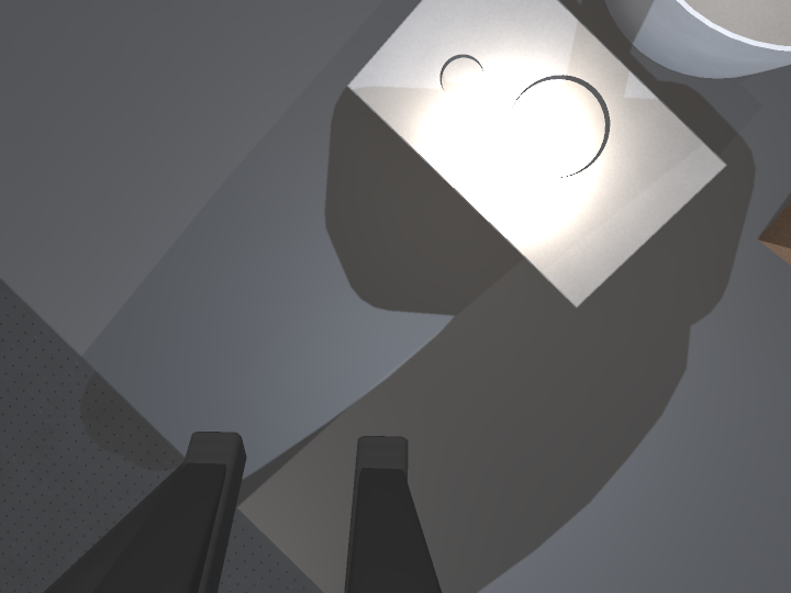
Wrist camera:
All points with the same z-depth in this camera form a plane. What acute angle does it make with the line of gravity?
77 deg
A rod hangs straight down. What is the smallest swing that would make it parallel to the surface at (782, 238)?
0 deg
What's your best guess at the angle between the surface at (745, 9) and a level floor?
0 deg
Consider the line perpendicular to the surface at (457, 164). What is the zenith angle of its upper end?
0 deg
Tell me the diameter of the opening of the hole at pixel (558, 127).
1.3 in
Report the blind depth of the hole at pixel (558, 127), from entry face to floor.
0.5 in
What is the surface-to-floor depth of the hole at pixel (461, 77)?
0.3 in
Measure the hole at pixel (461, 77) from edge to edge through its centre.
0.6 in
